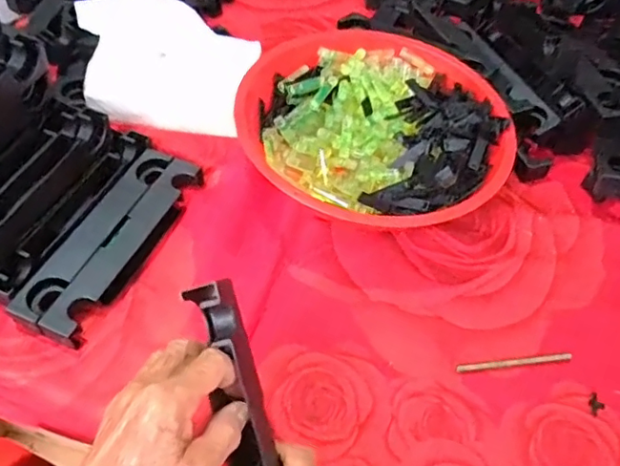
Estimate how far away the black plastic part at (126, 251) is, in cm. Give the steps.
Edges: (191, 162), (54, 339)
Actual span: about 19.0 cm
Span in the image = sqrt((191 - 54)^2 + (339 - 162)^2) = 224 px
Focal length: about 570 px
Distance = focal length * actual span / span in the image = 570 * 19.0 / 224 = 48.3 cm
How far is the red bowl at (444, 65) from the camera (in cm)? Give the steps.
Edges: (236, 128), (515, 128)
Actual span: about 27.1 cm
Span in the image = 515 - 236 = 279 px
Distance = focal length * actual span / span in the image = 570 * 27.1 / 279 = 55.4 cm
